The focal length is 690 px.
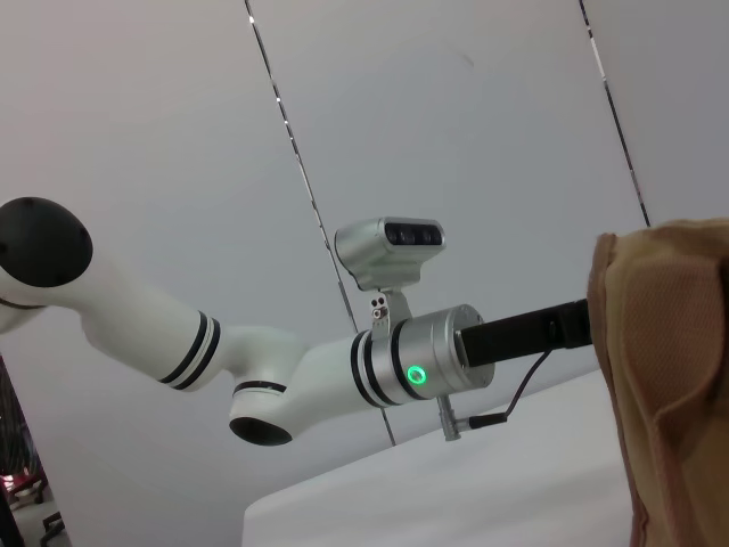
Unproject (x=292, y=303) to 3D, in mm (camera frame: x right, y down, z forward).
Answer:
(-98, 34, 837)

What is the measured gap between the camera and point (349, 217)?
84.5 cm

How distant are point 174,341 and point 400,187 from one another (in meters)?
0.414

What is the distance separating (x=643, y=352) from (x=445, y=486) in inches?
15.98

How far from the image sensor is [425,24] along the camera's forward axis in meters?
0.852

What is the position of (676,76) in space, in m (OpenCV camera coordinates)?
(0.349, -0.228, 0.800)

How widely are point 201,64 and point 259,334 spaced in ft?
1.326

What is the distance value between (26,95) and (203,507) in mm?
516

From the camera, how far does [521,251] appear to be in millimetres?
883

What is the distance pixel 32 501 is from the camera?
2865mm

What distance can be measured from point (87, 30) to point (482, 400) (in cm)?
64.6

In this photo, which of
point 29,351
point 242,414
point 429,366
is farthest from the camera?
point 29,351

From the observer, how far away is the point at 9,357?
79.2 cm

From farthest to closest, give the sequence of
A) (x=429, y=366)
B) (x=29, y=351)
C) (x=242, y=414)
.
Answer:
(x=29, y=351), (x=242, y=414), (x=429, y=366)

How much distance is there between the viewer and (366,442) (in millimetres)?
859

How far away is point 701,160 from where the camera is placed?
806mm

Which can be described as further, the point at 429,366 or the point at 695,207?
the point at 695,207

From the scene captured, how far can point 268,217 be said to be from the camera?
829mm

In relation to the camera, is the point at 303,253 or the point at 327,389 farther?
the point at 303,253

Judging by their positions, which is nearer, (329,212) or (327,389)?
(327,389)

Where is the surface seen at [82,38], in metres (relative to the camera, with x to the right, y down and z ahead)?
(-0.328, -0.269, 0.789)

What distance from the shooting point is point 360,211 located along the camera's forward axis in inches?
33.33

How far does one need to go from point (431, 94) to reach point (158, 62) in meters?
0.324
